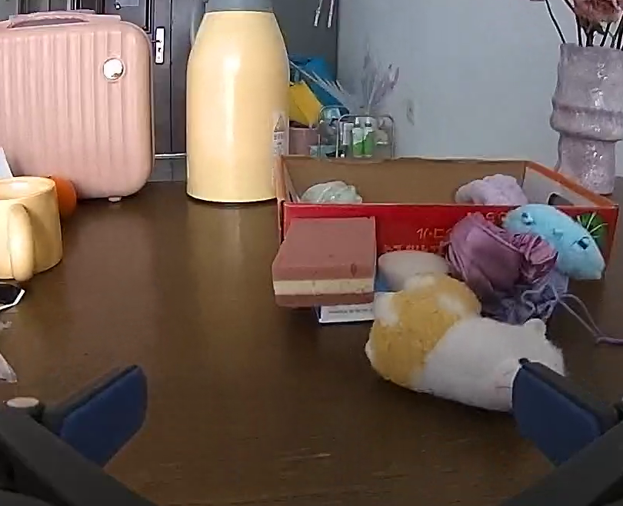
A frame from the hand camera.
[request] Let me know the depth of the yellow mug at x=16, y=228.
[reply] Approx. 443mm
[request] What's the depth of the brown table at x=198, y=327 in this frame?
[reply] Approx. 418mm
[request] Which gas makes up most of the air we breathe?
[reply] Nitrogen
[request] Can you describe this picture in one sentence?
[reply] A gripper is open over a dark wooden table with soft toys and other small items in and around a red cardboard box, and household things stand behind.
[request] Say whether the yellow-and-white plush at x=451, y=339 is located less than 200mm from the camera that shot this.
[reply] No
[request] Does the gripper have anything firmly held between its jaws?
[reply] No, nothing is gripped.
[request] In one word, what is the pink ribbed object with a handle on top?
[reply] Suitcase
